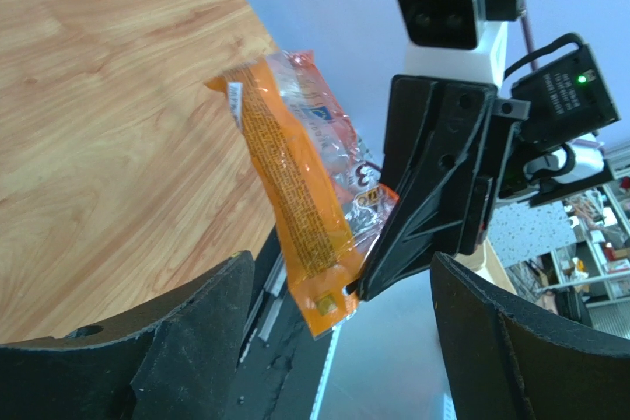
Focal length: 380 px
[request] How far must I translate sideways so my jaws align with the orange pack?
[reply] About 0.006 meters to the left.
